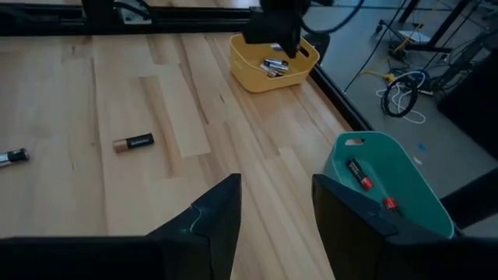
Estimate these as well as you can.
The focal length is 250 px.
Which way must the teal plastic bin at 377,152 move to reach the yellow plastic bin at 253,78, left or right?
left
Is the battery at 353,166 inside the sphere of radius 10 centimetres centered on the gripper fingertips?
Nope.
Down or up in the picture: which way must the yellow plastic bin at 253,78 go to end up at the teal plastic bin at 377,152?
down
